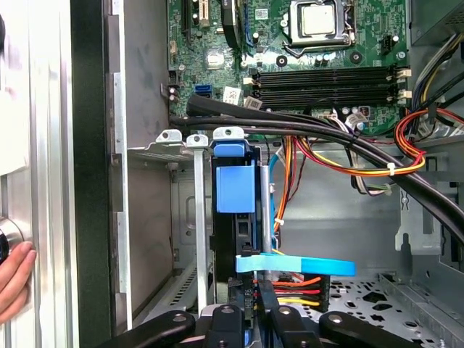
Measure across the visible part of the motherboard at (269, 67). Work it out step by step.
True span ≈ 23.9 cm
Edge pixels: (169, 67), (404, 67)
Span in the image = 404 − 169 = 235 px
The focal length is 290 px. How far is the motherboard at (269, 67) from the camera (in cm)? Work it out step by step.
Depth = focal length × true span / span in the image = 290 × 23.9 / 235 = 29.5 cm
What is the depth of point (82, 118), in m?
0.15
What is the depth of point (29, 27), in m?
0.34
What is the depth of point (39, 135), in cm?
34.0
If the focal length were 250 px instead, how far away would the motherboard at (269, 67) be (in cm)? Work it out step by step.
Depth = focal length × true span / span in the image = 250 × 23.9 / 235 = 25.4 cm
